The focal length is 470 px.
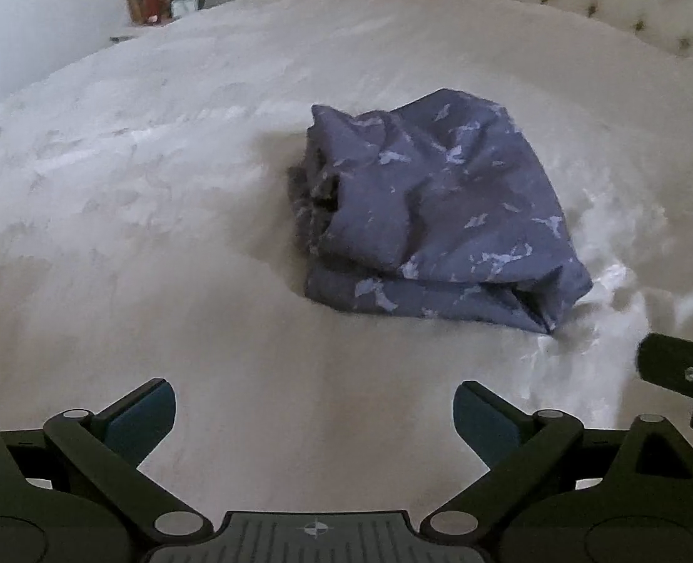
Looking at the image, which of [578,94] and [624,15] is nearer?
[578,94]

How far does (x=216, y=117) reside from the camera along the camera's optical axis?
54.1 cm

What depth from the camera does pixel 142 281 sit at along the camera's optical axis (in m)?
0.303

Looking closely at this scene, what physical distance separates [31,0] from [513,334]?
1653mm

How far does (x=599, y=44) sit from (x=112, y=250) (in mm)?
1126

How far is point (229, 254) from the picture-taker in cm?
33.4

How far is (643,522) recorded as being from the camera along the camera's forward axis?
2.04 inches

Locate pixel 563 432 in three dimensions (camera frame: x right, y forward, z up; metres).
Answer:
(0.045, 0.083, -0.030)

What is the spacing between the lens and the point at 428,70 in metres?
0.738

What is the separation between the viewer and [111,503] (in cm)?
6.2

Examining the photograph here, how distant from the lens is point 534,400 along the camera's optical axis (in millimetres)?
248

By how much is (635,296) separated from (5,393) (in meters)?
0.454

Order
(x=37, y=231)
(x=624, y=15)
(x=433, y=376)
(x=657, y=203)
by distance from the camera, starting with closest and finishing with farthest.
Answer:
(x=433, y=376) → (x=37, y=231) → (x=657, y=203) → (x=624, y=15)

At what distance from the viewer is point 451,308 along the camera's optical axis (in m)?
0.293

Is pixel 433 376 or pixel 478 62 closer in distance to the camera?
pixel 433 376

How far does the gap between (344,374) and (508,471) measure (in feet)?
0.618

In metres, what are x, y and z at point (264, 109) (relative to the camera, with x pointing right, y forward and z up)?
(-0.104, 0.567, 0.225)

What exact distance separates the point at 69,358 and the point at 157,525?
0.234 metres

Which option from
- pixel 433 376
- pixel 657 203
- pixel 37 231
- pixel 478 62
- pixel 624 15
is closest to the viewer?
pixel 433 376

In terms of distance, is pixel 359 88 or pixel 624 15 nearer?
pixel 359 88

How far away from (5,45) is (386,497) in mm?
1623

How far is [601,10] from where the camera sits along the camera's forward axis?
1.029 m

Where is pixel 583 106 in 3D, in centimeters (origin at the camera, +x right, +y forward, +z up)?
(40.6, 67.2, 29.5)
